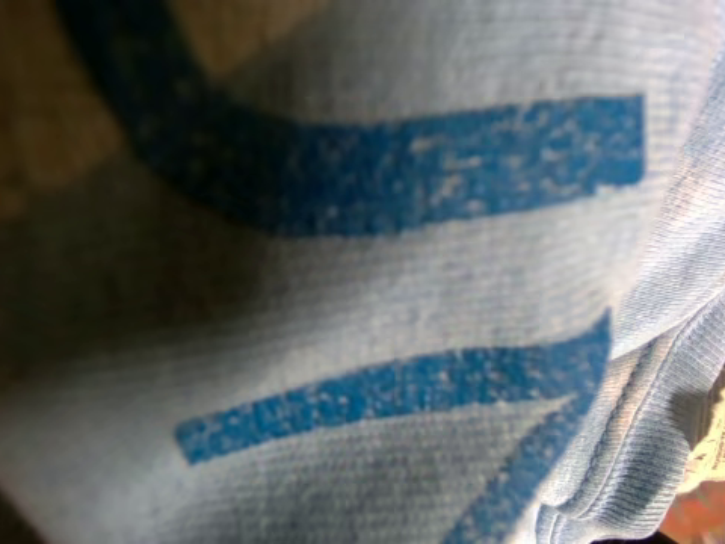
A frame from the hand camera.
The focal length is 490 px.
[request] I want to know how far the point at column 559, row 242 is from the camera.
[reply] about 7.0 cm
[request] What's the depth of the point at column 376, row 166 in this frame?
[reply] about 6.1 cm
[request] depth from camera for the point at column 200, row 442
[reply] about 6.1 cm
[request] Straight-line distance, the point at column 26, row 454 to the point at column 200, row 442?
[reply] about 2.0 cm
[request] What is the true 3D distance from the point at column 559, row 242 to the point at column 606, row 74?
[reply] about 2.3 cm
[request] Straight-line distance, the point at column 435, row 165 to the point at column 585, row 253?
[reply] about 2.7 cm
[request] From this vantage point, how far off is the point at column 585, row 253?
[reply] about 7.2 cm
